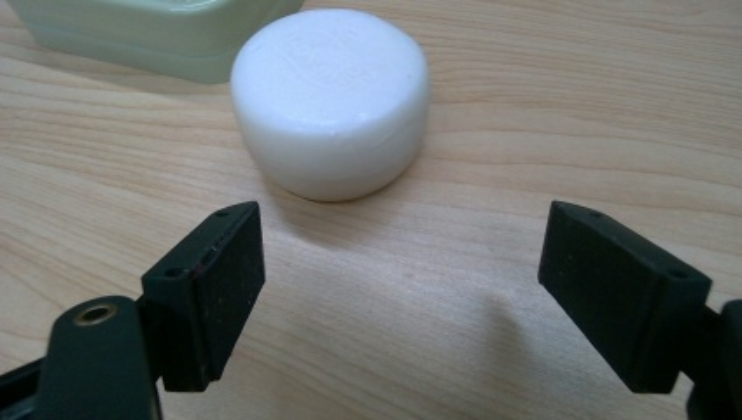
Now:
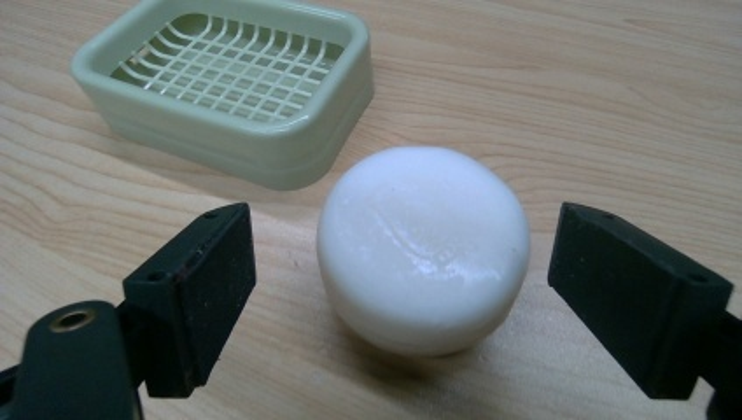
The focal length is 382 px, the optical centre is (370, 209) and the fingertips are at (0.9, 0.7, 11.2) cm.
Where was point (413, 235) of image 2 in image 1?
[316, 72]
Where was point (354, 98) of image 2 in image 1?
out of view
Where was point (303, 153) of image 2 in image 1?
[227, 36]
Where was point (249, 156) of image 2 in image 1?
[174, 44]
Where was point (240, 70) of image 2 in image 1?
out of view
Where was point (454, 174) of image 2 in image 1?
[357, 25]
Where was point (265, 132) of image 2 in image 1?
[186, 9]
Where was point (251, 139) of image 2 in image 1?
[172, 19]
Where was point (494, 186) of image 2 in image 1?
[395, 33]
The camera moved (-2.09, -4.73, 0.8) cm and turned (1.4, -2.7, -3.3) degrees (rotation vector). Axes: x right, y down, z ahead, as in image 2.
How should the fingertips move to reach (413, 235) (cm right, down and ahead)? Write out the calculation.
Match in image 1: (316, 72)
Lens distortion: small
With the camera's turn undone = (316, 72) rotated by (-1.4, 2.7, 3.3) degrees = (342, 81)
Disparity in y = 81 - 235 = -154 px
Pixels from centre = 81 - 209 = -128 px
Depth = (focal length · move down - pixels from centre · move ahead) / disparity = (382 · (-4.73) - (-128) · 0.8) / (-154) = (-1806.86 - (-102.4)) / (-154) = -1704.46 / (-154) = 11.1 cm
Right of the camera = (x - centre x) · depth / focal length = (413 - 370) · 11.1 / 382 = 1.2 cm
Down from the camera = (y - centre y) · depth / focal length = (235 - 209) · 11.1 / 382 = 0.8 cm
From the fingertips = (right, down, depth) - fingertips = (1.2, 0.8, 11.1) - (0.9, 0.7, 11.2) = (0.3, 0.1, -0.1) cm
Is that point where the fingertips would close? yes
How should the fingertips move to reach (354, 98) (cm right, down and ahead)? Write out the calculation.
Match in image 1: out of view, so can't triangulate
Depth by eye ≈ 17.4 cm
Right of the camera = (x - centre x) · depth / focal length = (354 - 370) · 17.4 / 382 = -0.7 cm
Down from the camera = (y - centre y) · depth / focal length = (98 - 209) · 17.4 / 382 = -5.1 cm
From the fingertips = (right, down, depth) - fingertips = (-0.7, -5.1, 17.4) - (0.9, 0.7, 11.2) = (-1.6, -5.8, 6.2) cm
Is that point where the fingertips would close? no
